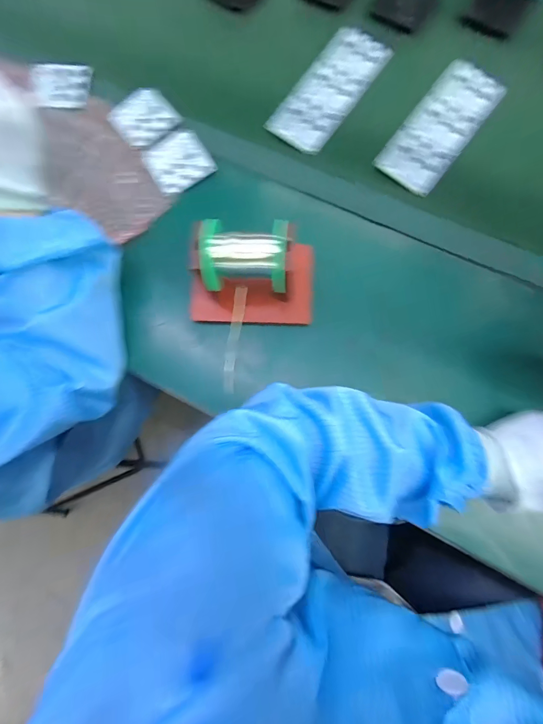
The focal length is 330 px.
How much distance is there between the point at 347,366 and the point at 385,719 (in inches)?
14.48

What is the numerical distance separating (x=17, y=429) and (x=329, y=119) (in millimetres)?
525

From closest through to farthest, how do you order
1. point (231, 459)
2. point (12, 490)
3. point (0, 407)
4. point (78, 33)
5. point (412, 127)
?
1. point (231, 459)
2. point (0, 407)
3. point (412, 127)
4. point (12, 490)
5. point (78, 33)

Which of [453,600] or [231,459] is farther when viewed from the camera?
[453,600]

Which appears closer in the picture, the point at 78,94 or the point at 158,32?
the point at 78,94

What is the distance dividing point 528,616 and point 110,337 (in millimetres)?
681

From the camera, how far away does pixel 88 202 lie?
415mm

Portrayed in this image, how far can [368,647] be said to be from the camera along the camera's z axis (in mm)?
223

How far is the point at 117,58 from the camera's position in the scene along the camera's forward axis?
0.78 m

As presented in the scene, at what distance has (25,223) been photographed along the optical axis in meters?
0.31

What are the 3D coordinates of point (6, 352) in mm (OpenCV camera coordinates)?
(-247, -9, 304)

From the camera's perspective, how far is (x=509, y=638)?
43.4 centimetres

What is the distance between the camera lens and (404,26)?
1.699ft

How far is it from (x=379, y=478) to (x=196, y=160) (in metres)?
0.43

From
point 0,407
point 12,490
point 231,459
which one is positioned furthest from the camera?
point 12,490

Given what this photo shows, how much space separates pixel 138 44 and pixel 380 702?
3.860ft

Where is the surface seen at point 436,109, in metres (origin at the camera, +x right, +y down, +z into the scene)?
(0.224, -0.344, 0.443)

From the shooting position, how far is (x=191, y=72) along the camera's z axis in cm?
81.1

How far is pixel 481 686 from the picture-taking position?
229 millimetres

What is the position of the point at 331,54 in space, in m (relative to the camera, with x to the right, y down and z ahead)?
(0.087, -0.447, 0.474)

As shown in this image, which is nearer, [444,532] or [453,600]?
[444,532]

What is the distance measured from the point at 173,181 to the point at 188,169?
0.084 ft

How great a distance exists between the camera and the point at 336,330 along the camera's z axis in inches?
19.46
